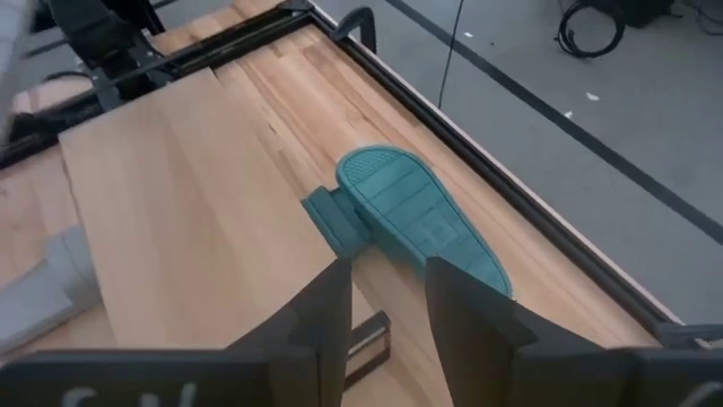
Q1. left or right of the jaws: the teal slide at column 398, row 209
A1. right

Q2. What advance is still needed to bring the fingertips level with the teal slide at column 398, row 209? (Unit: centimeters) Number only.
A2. 30.1

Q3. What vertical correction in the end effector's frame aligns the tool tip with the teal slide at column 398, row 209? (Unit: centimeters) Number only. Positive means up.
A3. -9.8

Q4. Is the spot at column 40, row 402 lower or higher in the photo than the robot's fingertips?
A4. lower

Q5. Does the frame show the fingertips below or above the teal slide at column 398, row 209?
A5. below

